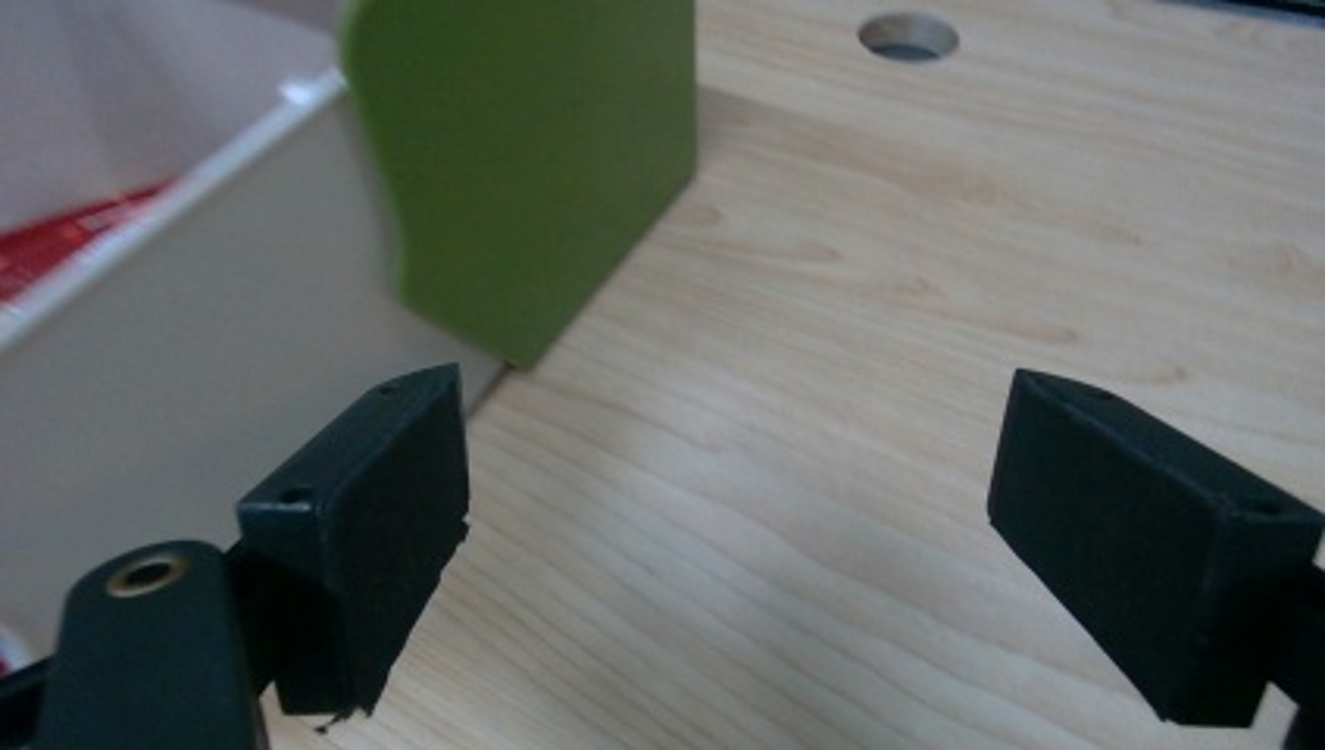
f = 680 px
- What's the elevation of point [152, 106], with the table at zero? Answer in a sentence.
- Its height is 6.9 centimeters.
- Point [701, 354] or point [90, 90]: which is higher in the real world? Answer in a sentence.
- Point [90, 90] is higher.
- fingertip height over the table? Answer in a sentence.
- I'd estimate 8.9 centimeters.
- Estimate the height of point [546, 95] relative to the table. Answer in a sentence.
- Its height is 8.4 centimeters.
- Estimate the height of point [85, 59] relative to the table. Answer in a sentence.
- It's 8.7 centimeters up.
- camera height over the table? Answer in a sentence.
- It's 18.4 centimeters up.
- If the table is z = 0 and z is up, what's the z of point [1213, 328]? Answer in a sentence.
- Its height is 0.0 centimeters.
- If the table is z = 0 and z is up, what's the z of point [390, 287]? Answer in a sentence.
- It's 6.8 centimeters up.
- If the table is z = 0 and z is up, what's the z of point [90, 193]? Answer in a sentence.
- Its height is 5.6 centimeters.
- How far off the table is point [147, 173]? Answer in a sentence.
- Its height is 5.3 centimeters.
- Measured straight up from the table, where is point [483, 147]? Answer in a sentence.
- It's 8.4 centimeters up.
